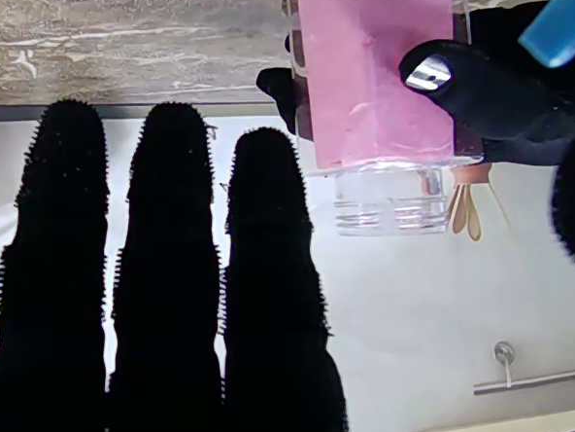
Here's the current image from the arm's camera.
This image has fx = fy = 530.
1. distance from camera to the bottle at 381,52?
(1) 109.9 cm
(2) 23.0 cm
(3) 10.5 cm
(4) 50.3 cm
(2) 23.0 cm
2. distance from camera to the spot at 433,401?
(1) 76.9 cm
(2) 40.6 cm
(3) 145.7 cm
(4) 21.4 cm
(1) 76.9 cm
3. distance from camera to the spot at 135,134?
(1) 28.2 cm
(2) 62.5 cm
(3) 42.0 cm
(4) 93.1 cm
(2) 62.5 cm
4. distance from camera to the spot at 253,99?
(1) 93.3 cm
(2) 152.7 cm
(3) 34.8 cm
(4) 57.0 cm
(4) 57.0 cm
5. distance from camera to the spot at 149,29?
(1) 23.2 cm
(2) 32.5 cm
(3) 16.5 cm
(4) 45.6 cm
(2) 32.5 cm
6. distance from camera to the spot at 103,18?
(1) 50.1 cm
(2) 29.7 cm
(2) 29.7 cm
